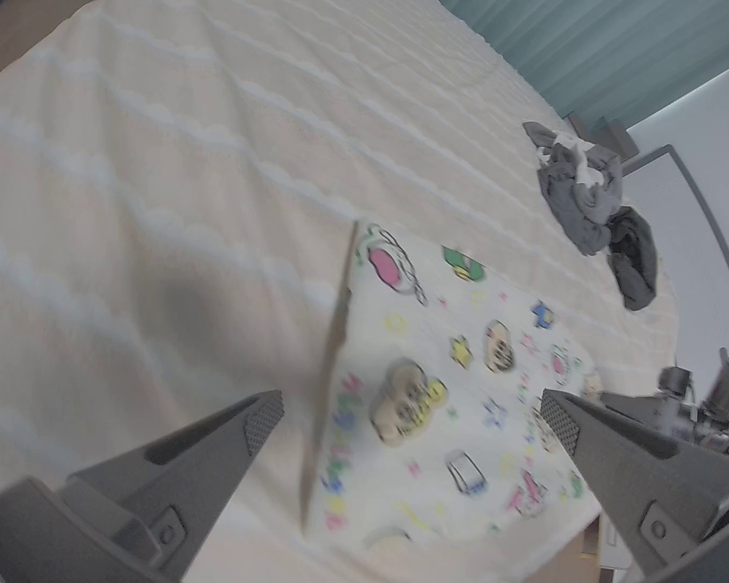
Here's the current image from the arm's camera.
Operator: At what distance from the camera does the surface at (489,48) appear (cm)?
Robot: Seen from the camera, the surface at (489,48) lies at a depth of 73.5 centimeters.
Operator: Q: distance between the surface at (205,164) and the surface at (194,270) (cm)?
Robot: Going straight from the surface at (205,164) to the surface at (194,270) covers 8.0 centimeters.
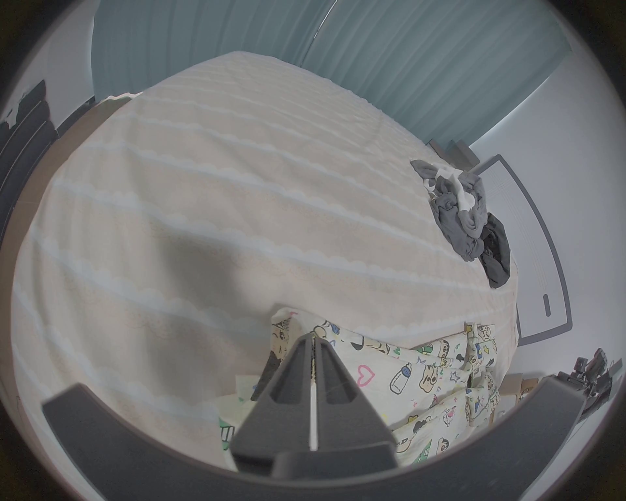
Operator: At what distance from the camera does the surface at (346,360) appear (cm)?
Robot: Seen from the camera, the surface at (346,360) lies at a depth of 13.0 centimeters.
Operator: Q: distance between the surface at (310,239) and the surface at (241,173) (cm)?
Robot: Going straight from the surface at (310,239) to the surface at (241,173) covers 11.8 centimeters.
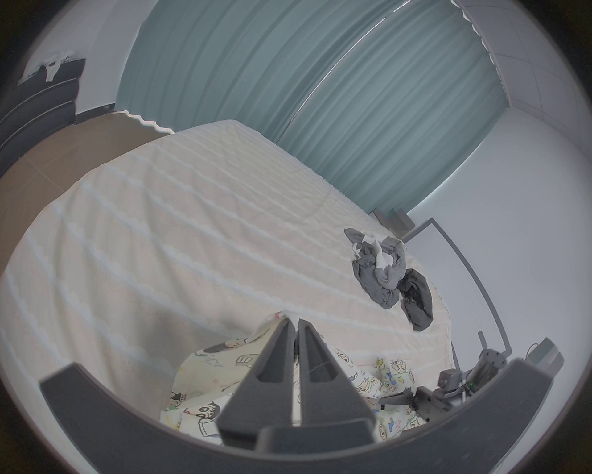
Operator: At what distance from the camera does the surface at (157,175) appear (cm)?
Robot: Seen from the camera, the surface at (157,175) lies at a depth of 27.7 centimeters.
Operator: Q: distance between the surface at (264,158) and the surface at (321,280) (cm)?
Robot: Going straight from the surface at (264,158) to the surface at (321,280) covers 62.4 centimeters.
